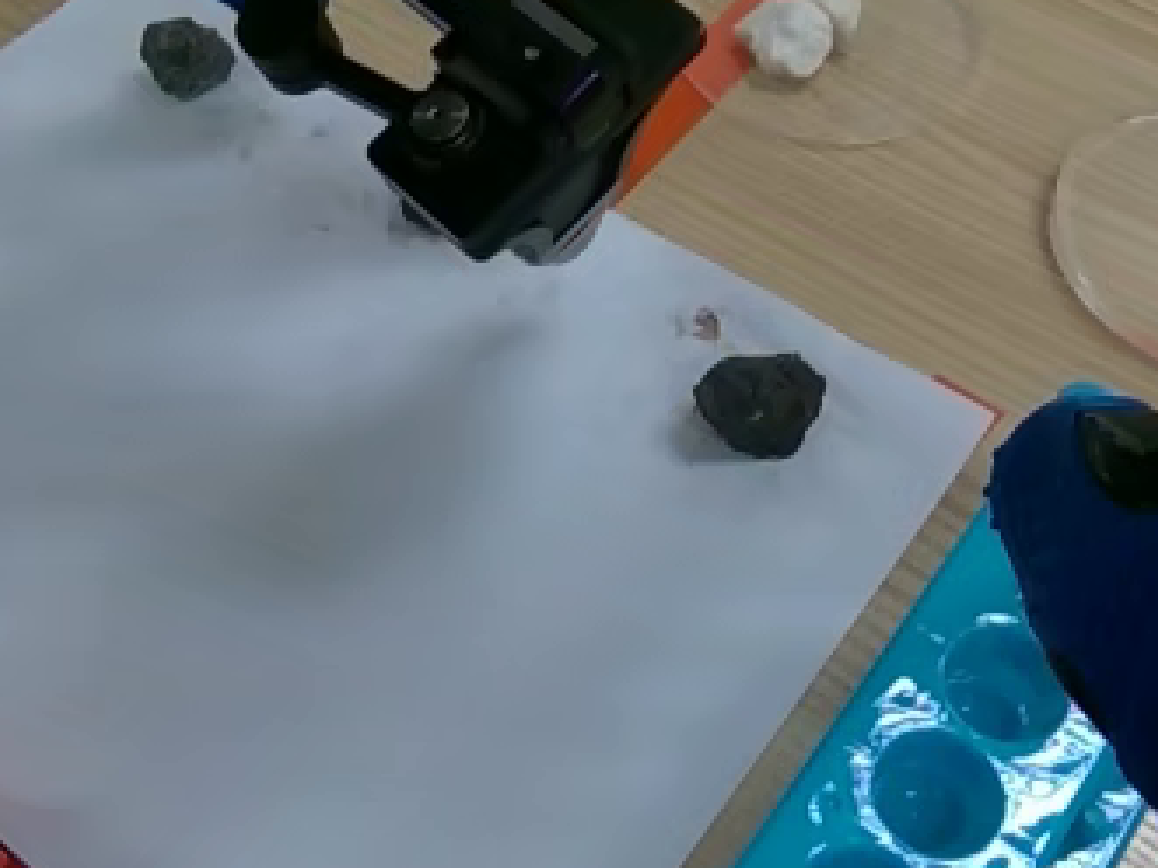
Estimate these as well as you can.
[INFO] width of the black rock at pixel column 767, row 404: 3 centimetres
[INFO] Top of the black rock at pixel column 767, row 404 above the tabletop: 2 centimetres
